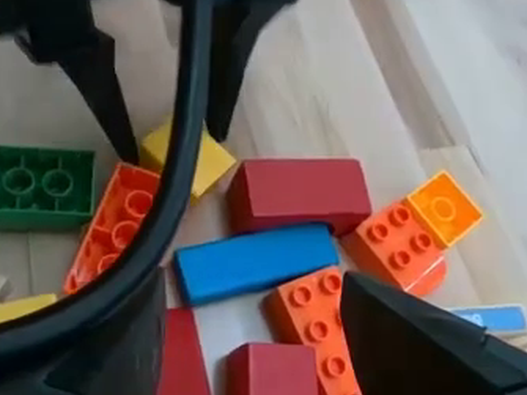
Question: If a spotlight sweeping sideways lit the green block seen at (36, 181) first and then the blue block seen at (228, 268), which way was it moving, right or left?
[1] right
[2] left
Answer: [1]

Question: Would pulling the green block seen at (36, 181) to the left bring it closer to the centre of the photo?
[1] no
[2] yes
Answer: [1]

